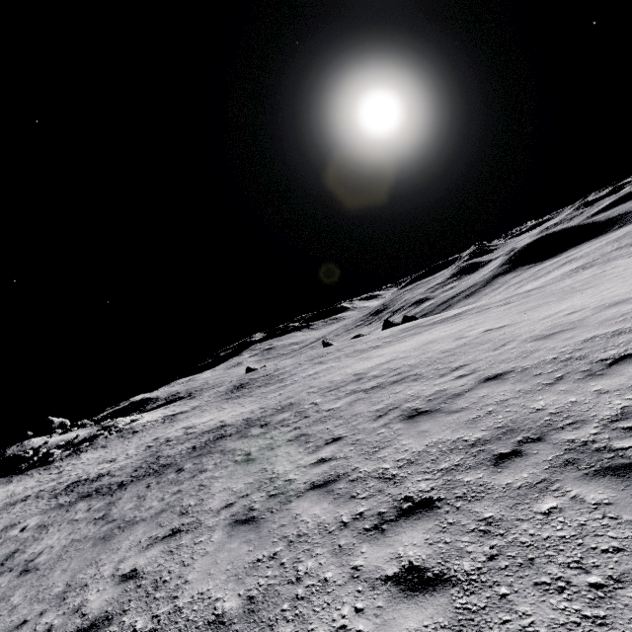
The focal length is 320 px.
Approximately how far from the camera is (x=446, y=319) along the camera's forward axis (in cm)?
2330

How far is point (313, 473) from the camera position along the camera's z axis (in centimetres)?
654

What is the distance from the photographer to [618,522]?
2574mm

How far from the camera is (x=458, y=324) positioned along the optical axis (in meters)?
17.9

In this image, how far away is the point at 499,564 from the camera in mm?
2734

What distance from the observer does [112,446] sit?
108 feet

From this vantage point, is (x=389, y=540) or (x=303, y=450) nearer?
(x=389, y=540)

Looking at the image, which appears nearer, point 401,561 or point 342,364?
point 401,561

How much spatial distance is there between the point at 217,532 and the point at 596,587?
579 centimetres

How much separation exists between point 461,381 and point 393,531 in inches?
188

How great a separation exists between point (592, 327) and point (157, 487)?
14.2 m

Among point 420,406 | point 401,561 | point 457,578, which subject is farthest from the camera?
point 420,406

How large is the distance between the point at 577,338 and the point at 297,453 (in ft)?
23.0

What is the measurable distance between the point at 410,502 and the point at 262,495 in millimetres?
3748

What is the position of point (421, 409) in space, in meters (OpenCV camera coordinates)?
(2.39, 2.12, 7.18)

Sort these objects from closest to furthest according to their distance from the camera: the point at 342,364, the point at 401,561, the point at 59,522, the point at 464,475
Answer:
the point at 401,561, the point at 464,475, the point at 59,522, the point at 342,364

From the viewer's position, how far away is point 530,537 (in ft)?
9.30

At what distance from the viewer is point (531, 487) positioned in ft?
11.2

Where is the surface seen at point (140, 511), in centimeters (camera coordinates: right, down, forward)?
(-538, 599, 970)

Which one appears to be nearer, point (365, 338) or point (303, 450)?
point (303, 450)

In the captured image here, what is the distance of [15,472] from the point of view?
1359 inches

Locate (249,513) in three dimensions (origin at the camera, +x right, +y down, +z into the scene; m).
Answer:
(-1.30, 3.84, 6.15)

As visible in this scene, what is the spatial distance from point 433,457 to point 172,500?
817cm
